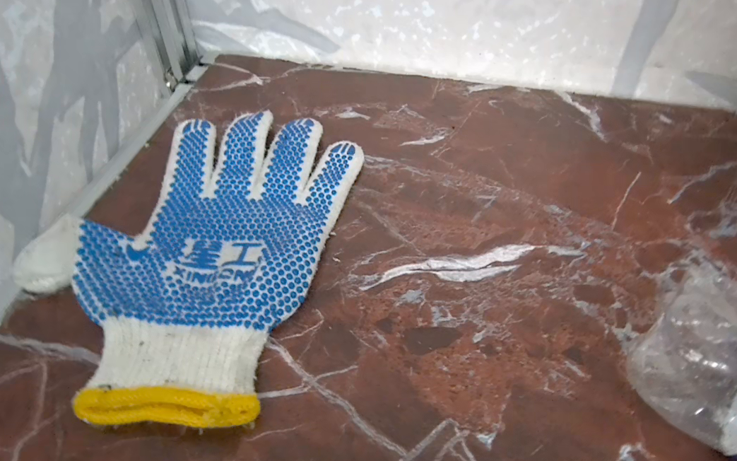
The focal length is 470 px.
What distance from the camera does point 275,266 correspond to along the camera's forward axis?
0.236 metres

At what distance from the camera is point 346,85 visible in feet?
1.263

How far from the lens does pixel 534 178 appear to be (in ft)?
1.007

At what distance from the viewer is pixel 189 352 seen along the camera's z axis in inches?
8.13

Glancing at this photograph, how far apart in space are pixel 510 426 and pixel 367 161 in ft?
0.603

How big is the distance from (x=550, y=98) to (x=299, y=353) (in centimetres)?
27.0

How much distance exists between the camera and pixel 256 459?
0.593 ft

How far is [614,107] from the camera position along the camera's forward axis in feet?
1.191

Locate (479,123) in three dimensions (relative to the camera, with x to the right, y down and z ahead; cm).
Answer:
(7.9, -6.8, 35.0)

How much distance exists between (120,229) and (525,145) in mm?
258

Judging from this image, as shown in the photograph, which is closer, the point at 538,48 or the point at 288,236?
the point at 288,236

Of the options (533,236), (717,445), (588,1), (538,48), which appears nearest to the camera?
(717,445)

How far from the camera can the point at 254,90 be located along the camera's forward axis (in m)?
0.381

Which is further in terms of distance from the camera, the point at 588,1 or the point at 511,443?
the point at 588,1

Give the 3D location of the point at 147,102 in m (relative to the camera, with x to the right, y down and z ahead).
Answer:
(-0.198, -0.103, 0.451)

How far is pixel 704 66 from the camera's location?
0.391m

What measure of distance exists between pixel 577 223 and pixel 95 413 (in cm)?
26.0

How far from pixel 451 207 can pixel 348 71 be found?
6.60 inches

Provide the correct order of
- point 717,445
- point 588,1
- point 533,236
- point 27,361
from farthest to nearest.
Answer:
point 588,1 > point 533,236 > point 27,361 > point 717,445

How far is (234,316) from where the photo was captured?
0.219 metres

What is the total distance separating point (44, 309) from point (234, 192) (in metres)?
0.113

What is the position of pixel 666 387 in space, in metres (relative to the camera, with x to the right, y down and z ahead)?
(0.114, 0.056, 0.174)

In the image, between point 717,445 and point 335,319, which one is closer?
point 717,445
